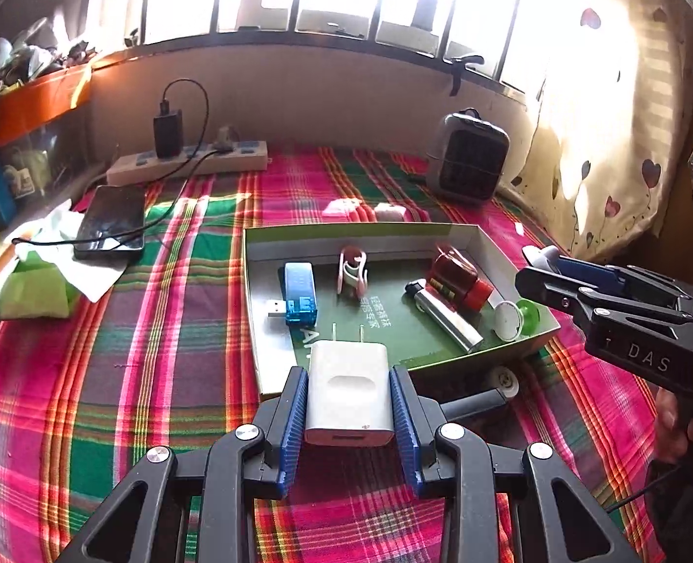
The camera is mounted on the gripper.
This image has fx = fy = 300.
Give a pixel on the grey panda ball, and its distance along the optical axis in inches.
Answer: Not in this picture
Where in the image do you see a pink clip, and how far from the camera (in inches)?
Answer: (353, 272), 9.6 in
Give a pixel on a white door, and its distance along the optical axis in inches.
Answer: Not found
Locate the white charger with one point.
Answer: (349, 395)
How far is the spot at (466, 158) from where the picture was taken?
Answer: 15.0 in
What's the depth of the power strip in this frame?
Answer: 14.2 in
